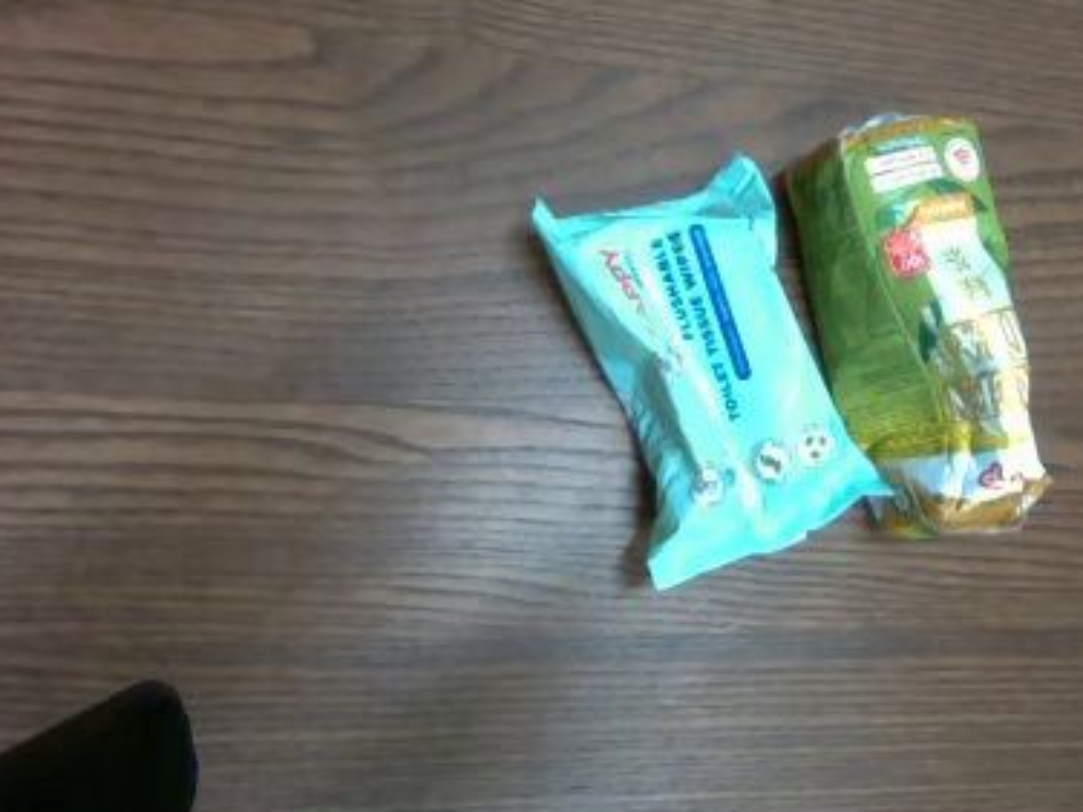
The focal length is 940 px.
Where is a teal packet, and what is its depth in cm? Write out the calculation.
Location: (666, 263)
Endpoints: (660, 201), (775, 548)
Span in pixels = sqrt((775 - 660)**2 + (548 - 201)**2) = 366 px
Actual span ~ 11.4 cm
Distance from the camera = focal length * actual span / span in pixels = 940 * 11.4 / 366 = 29.3 cm
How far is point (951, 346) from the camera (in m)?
0.290
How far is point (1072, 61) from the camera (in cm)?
37.3
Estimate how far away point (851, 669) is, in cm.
31.8
